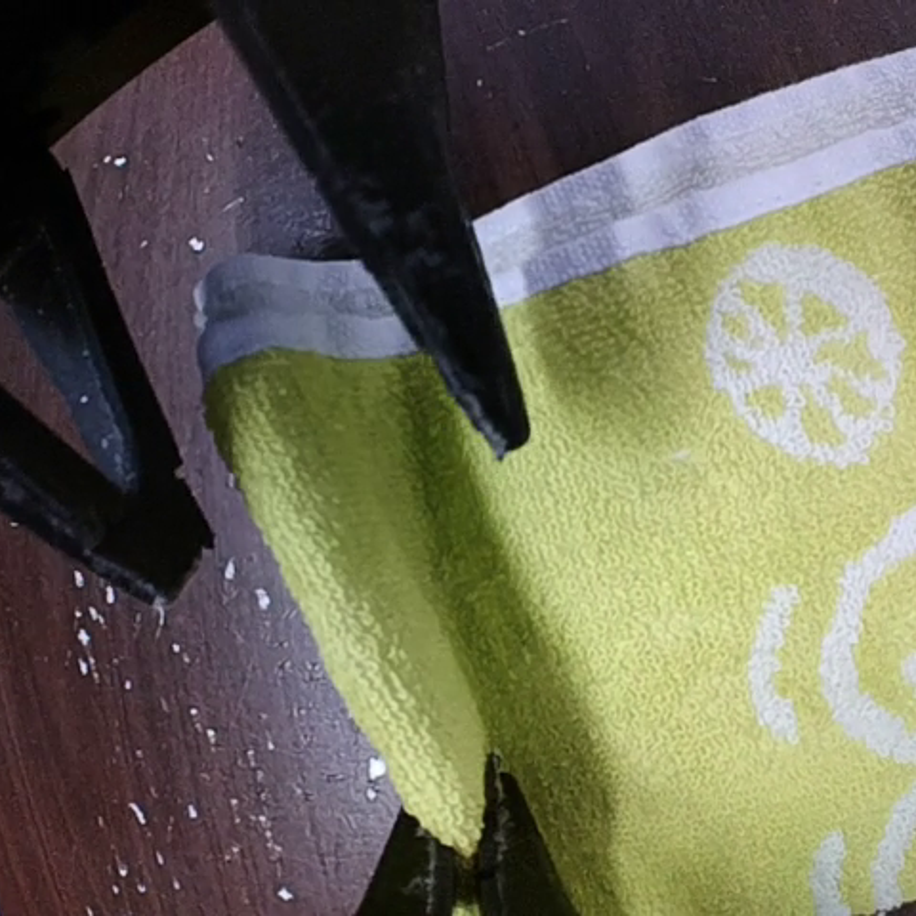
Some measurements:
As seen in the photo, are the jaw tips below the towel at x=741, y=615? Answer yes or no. Yes
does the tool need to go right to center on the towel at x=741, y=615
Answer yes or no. Yes
